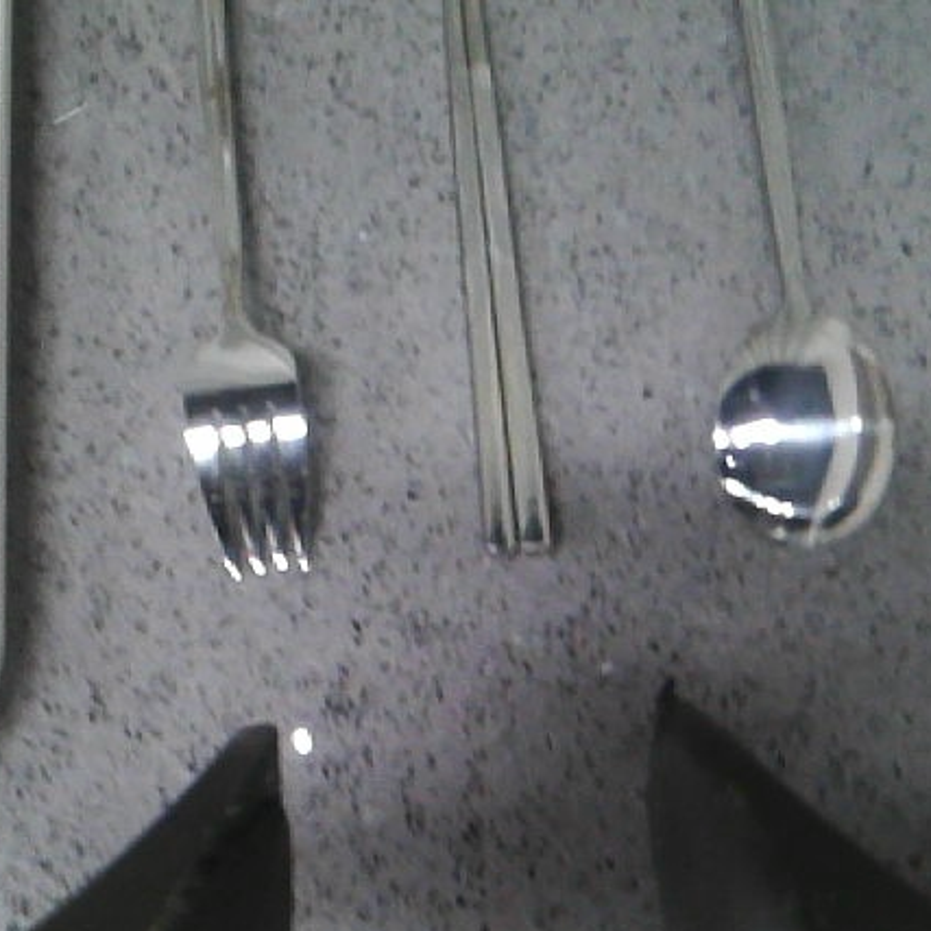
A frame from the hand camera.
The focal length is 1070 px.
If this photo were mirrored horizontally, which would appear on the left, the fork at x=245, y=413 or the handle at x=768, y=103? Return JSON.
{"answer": "the handle"}
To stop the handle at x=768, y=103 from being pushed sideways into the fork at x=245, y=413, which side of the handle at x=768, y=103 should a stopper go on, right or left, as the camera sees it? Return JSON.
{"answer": "left"}
